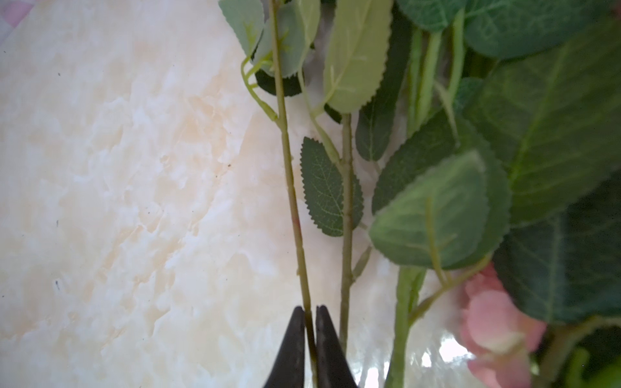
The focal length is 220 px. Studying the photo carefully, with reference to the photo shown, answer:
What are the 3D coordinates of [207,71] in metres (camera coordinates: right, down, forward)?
(-0.069, -0.079, 0.148)

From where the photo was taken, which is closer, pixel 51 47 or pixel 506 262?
pixel 506 262

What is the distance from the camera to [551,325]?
2.92 inches

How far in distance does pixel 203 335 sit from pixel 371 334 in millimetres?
111

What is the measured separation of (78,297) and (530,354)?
0.285 metres

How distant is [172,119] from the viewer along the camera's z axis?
0.154 m

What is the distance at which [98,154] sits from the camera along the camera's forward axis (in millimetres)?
171

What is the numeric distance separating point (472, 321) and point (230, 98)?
0.167 meters

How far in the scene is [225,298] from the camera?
0.144 metres

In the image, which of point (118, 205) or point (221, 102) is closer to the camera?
point (221, 102)

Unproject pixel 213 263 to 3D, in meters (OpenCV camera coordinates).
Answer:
(-0.063, 0.043, 0.146)

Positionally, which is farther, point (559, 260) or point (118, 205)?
point (118, 205)

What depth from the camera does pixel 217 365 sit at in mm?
145

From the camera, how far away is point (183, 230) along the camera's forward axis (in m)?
0.152

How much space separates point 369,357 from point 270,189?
0.350 feet

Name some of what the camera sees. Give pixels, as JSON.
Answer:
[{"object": "thin stem", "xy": [292, 201]}]

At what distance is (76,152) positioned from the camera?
17.7 cm

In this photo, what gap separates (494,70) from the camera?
7.1cm
